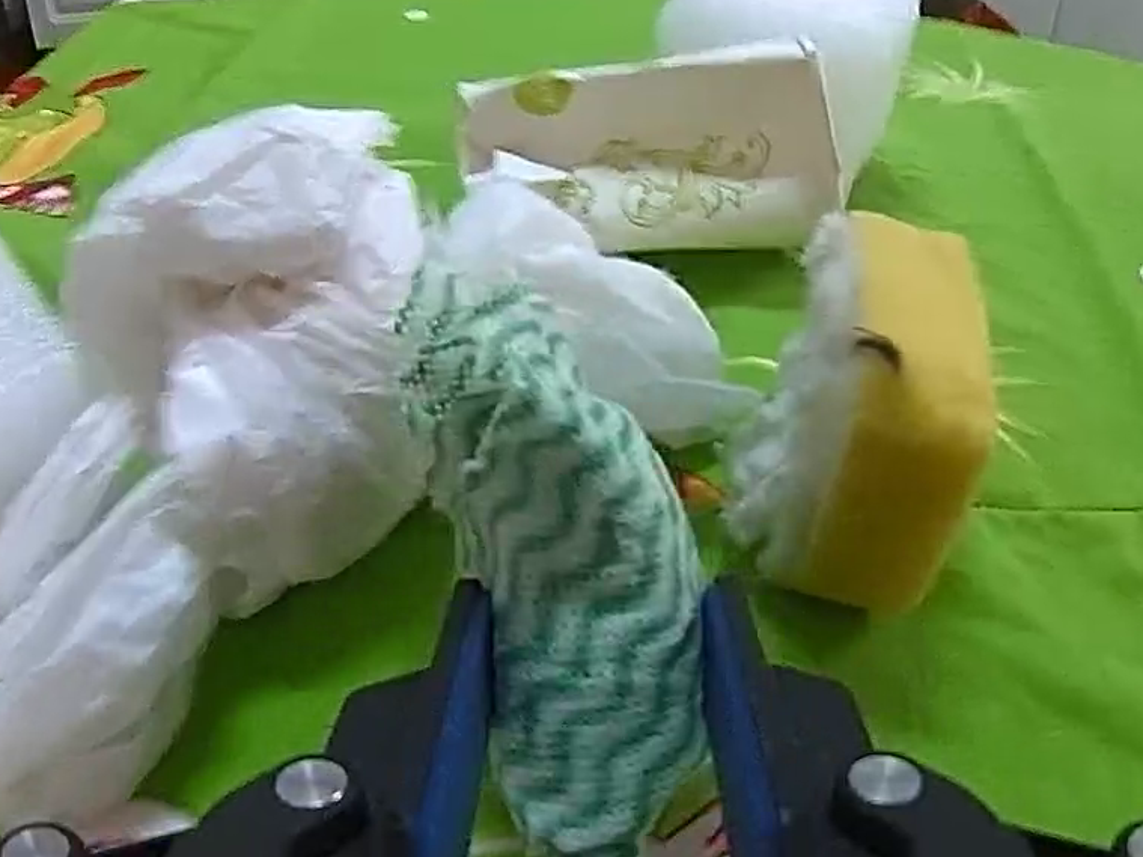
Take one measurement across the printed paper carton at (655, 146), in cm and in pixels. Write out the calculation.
Physical size: about 4.6 cm
Opposite edges: (645, 62), (668, 251)
Size in pixels = sqrt((668 - 645)^2 + (251 - 62)^2) = 190 px
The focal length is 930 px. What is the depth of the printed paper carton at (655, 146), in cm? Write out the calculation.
Depth = focal length * physical size / size in pixels = 930 * 4.6 / 190 = 22.5 cm
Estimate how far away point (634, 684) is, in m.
0.109
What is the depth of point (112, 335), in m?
0.144
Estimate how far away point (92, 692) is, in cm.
11.9
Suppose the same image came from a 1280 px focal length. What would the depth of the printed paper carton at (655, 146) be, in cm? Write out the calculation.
Depth = focal length * physical size / size in pixels = 1280 * 4.6 / 190 = 31.0 cm
